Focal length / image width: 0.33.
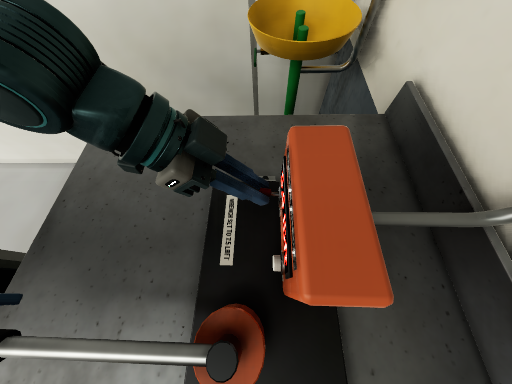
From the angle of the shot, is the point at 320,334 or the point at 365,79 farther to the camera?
the point at 365,79

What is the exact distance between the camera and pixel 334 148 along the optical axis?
19.7 centimetres

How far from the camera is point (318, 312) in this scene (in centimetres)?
25.9

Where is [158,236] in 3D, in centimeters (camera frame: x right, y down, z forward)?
(-17.3, 7.9, 33.5)

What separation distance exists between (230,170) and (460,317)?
1.257ft

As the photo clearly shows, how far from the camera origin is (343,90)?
0.73m

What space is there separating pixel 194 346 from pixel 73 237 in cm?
31.7

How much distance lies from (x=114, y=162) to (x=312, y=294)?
18.39 inches

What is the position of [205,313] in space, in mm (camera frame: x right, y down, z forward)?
(-70, 169, 263)

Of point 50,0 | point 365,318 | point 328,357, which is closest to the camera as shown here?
point 328,357

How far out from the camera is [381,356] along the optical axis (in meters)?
0.25

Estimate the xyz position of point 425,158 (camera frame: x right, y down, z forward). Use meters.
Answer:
(0.299, -0.059, 0.333)

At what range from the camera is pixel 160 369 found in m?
0.25

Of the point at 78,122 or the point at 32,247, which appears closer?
the point at 78,122

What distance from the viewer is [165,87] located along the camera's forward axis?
3.091 feet

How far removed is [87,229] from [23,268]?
107mm

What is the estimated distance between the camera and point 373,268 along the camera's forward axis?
0.14 m

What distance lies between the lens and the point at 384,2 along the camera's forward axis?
1.579 feet

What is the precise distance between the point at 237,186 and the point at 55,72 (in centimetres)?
16.9

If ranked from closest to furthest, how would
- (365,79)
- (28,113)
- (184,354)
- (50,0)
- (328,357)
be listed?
(28,113) → (184,354) → (328,357) → (365,79) → (50,0)

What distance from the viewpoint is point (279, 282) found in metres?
0.28

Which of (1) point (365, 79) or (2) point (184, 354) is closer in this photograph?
(2) point (184, 354)

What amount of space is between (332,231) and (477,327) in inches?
11.35
